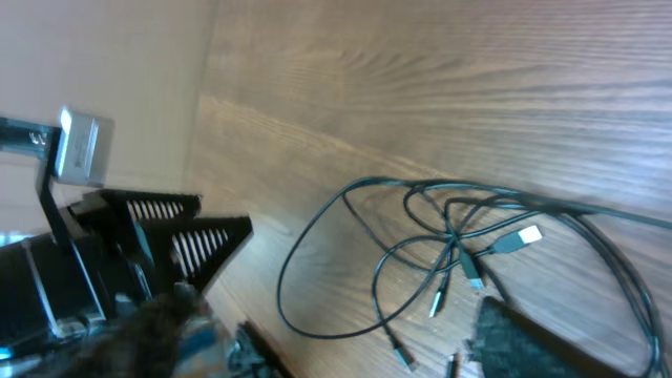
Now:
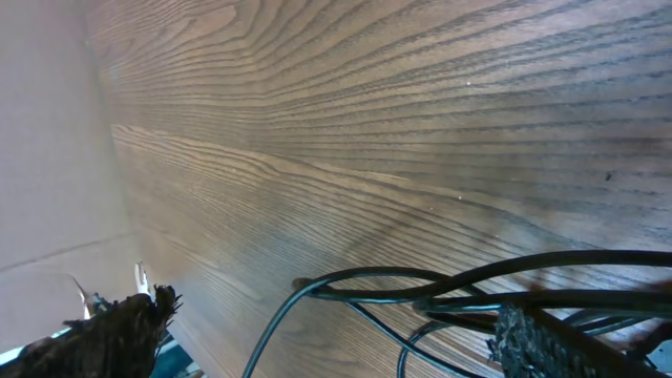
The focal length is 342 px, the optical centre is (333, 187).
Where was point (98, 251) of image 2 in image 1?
[152, 184]
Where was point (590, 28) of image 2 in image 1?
[501, 112]
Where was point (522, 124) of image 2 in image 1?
[470, 145]
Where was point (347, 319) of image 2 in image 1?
[351, 244]
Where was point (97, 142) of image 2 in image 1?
[185, 104]
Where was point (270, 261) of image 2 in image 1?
[307, 206]
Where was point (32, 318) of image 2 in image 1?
hidden
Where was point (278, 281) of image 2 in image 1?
[309, 220]
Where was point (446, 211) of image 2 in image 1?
[427, 181]
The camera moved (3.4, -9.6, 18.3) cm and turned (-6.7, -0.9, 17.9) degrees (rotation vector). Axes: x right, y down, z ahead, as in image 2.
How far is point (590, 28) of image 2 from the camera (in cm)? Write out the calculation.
Match in image 1: (501, 112)
Lens distortion: small
With the camera's turn undone = (501, 112) rotated by (6.7, 0.9, -17.9) degrees = (476, 17)
Shift in x = 476 - 590 = -114 px
Pixels from centre = 476 - 333 = 143 px
Depth = (focal length * move right - pixels from centre * move ahead) / shift = (342 * 3.4 - 143 * 18.3) / (-114) = (1162.8 - 2616.9) / (-114) = -1454.1 / (-114) = 12.8 cm
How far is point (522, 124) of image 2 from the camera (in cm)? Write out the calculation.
Match in image 1: (470, 145)
Lens distortion: small
With the camera's turn undone = (470, 145) rotated by (6.7, 0.9, -17.9) degrees = (454, 61)
Shift in x = 454 - 522 = -68 px
Pixels from centre = 454 - 333 = 121 px
Depth = (focal length * move right - pixels from centre * move ahead) / shift = (342 * 3.4 - 121 * 18.3) / (-68) = (1162.8 - 2214.3) / (-68) = -1051.5 / (-68) = 15.5 cm
